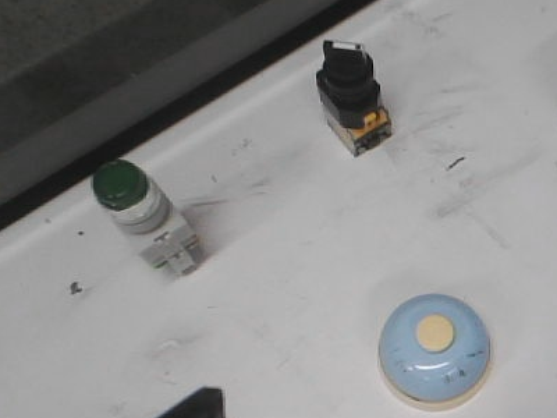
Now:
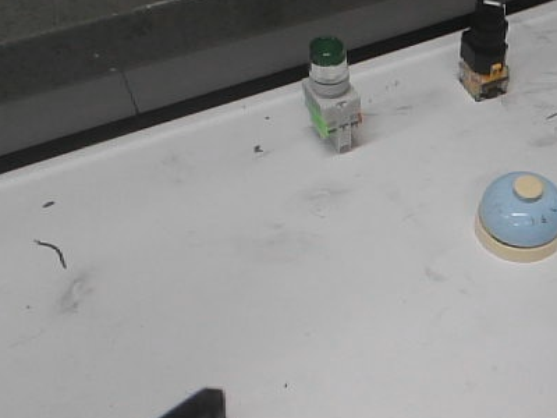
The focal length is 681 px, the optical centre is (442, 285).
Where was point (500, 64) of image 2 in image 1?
[375, 113]
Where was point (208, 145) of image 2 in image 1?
[8, 293]
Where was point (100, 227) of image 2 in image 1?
out of view
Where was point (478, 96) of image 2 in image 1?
[355, 148]
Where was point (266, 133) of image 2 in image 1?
[83, 258]
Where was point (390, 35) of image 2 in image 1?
[227, 67]
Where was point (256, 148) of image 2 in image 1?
[74, 286]
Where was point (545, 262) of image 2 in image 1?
[463, 403]
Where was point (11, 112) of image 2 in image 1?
out of view
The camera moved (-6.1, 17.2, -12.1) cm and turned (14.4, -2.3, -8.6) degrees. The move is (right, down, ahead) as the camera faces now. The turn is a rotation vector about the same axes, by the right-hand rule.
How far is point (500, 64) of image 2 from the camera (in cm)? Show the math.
In image 1: (375, 113)
Lens distortion: small
Without the rotation = (375, 113) rotated by (-14.4, 2.3, 8.6) degrees = (417, 282)
Parallax in y = 282 − 64 = 218 px
Pixels from centre = 282 − 285 = -3 px
Depth = (focal length × move down − pixels from centre × move ahead) / parallax = (681 × 17.2 − (-3) × (-12.1)) / 218 = (11713.2 − 36.3) / 218 = 11676.9 / 218 = 53.6 cm
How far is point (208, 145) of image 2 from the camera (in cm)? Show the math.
In image 1: (8, 293)
Lens distortion: small
Without the rotation = (8, 293) rotated by (-14.4, 2.3, 8.6) degrees = (27, 401)
Parallax in y = 401 − 145 = 256 px
Pixels from centre = 401 − 285 = 116 px
Depth = (focal length × move down − pixels from centre × move ahead) / parallax = (681 × 17.2 − 116 × (-12.1)) / 256 = (11713.2 − (-1403.6)) / 256 = 13116.8 / 256 = 51.2 cm
